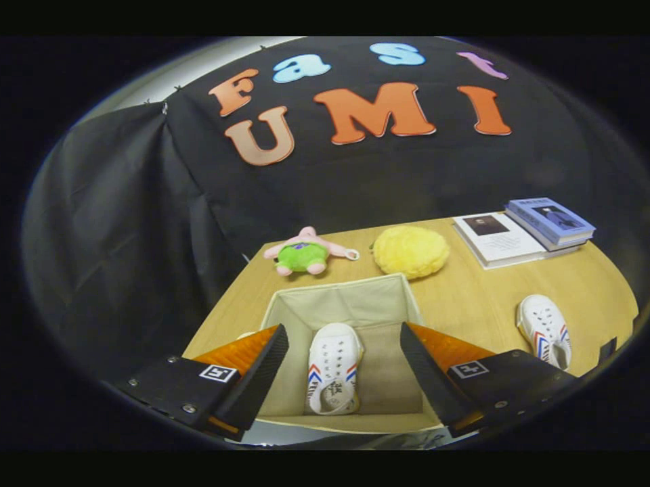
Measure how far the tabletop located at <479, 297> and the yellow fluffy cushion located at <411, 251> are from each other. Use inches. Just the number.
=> 6.8
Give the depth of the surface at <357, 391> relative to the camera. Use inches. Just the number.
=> 9.6
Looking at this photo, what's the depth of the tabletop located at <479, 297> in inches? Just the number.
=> 13.1
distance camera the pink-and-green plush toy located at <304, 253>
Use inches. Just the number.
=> 21.4
